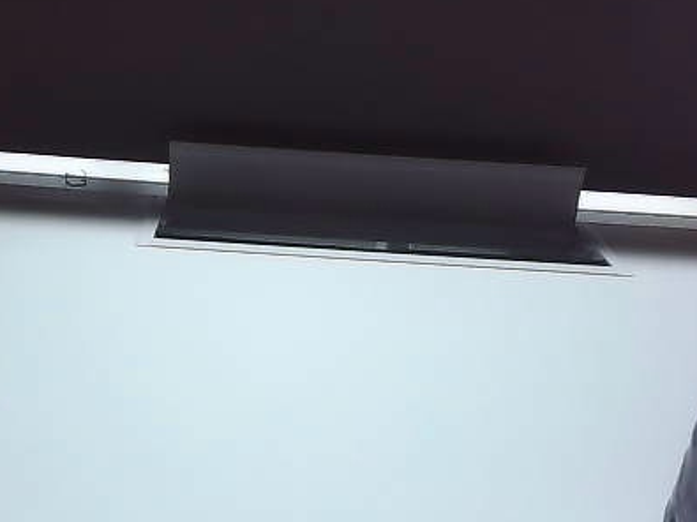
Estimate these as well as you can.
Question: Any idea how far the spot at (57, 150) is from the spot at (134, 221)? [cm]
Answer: Roughly 12.9 centimetres.

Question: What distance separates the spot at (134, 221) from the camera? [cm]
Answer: Roughly 67.3 centimetres.

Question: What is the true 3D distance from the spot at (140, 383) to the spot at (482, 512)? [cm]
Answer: Roughly 19.9 centimetres.

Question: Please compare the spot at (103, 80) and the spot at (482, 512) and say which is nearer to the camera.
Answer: The spot at (482, 512).

